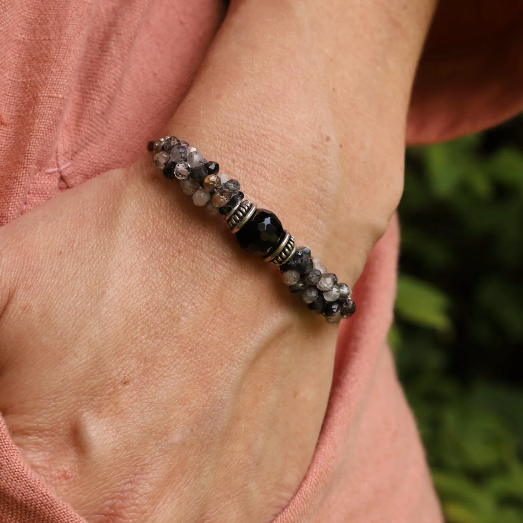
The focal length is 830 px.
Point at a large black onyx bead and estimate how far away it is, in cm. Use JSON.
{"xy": [261, 233], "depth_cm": 18.1}
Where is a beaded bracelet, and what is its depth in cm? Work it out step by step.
Pixel: (253, 227)
Edges: (153, 141), (351, 315)
Size in the image = √((351 − 153)² + (315 − 141)²) = 264 px
Real size ≈ 5.8 cm
Depth = focal length × real size / size in the image = 830 × 5.8 / 264 = 18.2 cm
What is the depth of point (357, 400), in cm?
21.8
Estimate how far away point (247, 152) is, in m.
0.185
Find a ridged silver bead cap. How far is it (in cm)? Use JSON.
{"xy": [240, 216], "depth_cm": 18.2}
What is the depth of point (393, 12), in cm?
20.3
